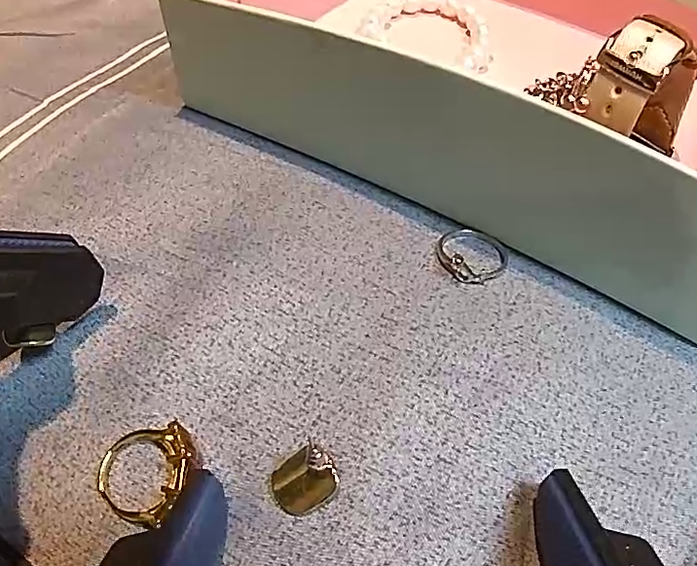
* **depth to the gold pendant at pixel (304, 485) (cm):** 11.6
* **depth to pixel (360, 4) (cm):** 25.6
* **depth to pixel (642, 38) (cm):** 13.7
